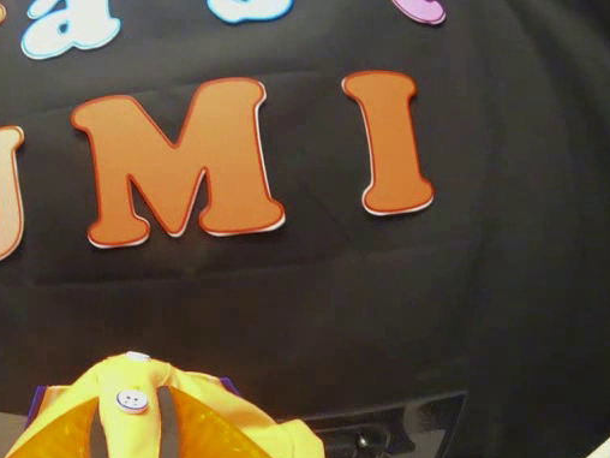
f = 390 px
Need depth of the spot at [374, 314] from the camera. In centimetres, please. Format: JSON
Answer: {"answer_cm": 79.7}
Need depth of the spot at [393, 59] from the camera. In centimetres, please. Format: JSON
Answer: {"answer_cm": 79.4}
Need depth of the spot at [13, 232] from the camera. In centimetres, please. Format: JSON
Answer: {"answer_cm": 62.6}
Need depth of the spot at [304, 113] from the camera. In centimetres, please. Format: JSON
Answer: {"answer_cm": 74.2}
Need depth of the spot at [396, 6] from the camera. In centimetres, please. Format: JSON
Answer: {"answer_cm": 80.3}
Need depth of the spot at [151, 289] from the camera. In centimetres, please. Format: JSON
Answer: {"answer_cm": 69.4}
